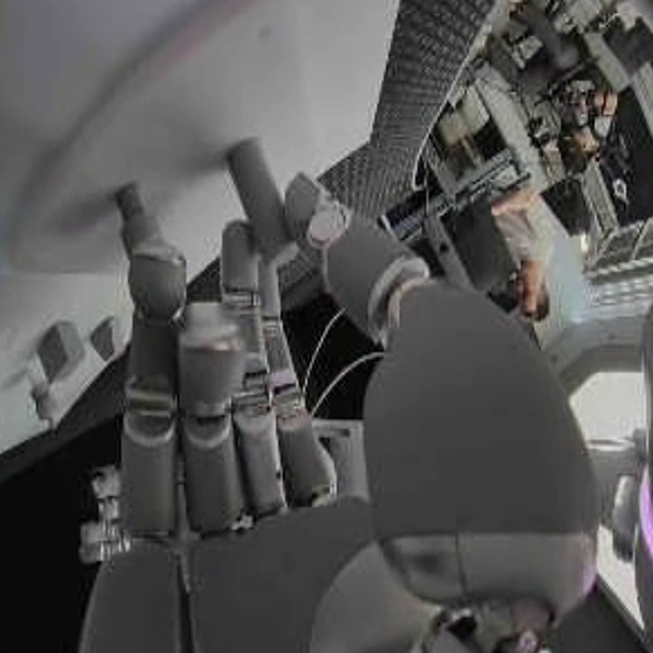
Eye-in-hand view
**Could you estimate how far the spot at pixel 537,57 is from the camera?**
1.56 m

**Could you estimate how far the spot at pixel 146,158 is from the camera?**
0.08 m

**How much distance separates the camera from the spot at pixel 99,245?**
0.10 m

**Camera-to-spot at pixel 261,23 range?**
0.07 m

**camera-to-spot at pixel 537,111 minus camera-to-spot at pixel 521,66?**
0.42 m

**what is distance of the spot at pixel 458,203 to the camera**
1.22 m

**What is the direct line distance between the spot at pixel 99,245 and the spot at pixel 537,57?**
2.72 m

